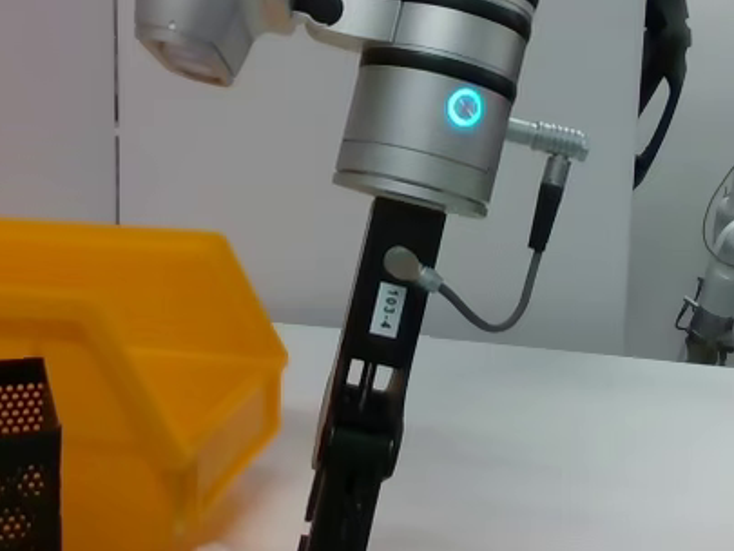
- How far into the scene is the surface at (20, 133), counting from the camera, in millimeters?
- 873 mm.
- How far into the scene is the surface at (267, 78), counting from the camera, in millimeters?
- 837 mm.
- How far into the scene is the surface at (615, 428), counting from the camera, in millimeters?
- 633 mm.
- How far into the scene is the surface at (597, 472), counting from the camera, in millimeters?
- 571 mm.
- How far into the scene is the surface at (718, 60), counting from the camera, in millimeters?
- 2405 mm.
